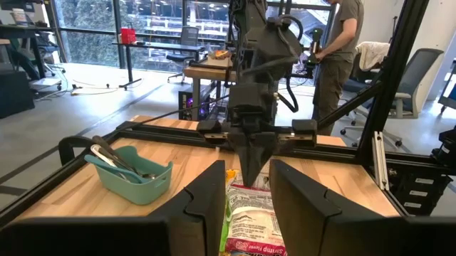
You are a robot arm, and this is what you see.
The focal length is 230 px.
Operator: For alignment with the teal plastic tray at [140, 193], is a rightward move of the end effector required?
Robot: no
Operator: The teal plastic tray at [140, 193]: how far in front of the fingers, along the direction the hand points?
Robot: about 10.5 inches
